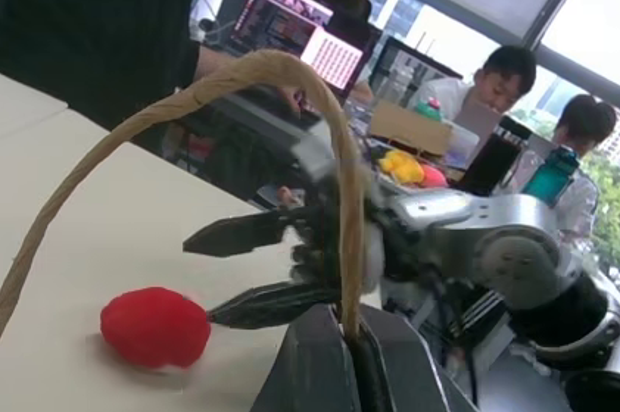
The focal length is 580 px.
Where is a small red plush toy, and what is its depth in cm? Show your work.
Pixel: (156, 328)
Edge pixels: (102, 328), (209, 328)
Size in the image = 209 - 102 = 107 px
True size ≈ 6.7 cm
Distance = focal length × true size / size in the image = 580 × 6.7 / 107 = 36.3 cm
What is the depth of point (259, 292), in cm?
36.3
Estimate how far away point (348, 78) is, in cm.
136.5
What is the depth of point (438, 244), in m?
0.370
